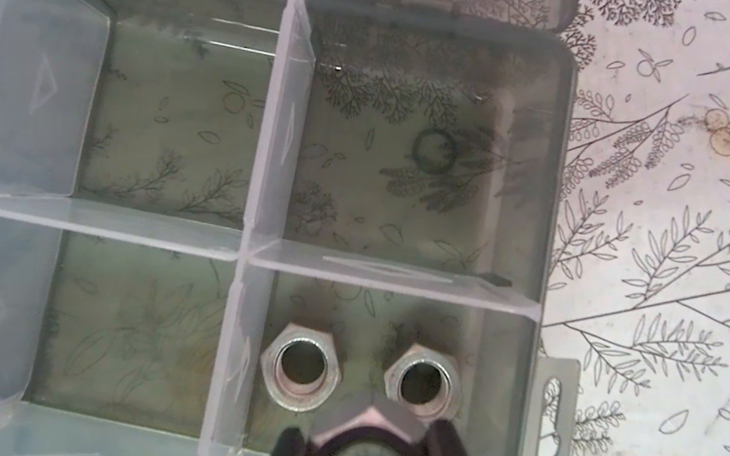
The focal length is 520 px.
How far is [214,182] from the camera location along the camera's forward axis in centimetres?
18.1

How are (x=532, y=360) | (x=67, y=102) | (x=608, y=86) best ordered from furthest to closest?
(x=608, y=86), (x=67, y=102), (x=532, y=360)

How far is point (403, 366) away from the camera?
0.553ft

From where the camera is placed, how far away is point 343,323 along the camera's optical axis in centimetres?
18.2

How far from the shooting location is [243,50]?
0.179m

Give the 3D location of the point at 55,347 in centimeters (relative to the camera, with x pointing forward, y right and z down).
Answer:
(18.2, -10.4, 3.6)

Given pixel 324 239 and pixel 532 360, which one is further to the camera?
pixel 324 239

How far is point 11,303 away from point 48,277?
0.018 m

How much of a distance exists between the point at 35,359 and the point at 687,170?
0.763 feet

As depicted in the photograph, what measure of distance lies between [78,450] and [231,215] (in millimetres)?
77

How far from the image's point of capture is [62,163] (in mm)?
167

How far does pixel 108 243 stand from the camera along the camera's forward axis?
0.181m

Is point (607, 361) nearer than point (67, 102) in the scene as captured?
No

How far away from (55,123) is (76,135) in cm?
1.4

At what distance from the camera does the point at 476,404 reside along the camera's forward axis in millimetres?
175

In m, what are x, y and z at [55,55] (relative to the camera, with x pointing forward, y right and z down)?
(0.151, -0.092, -0.048)

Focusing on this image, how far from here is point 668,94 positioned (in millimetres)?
182
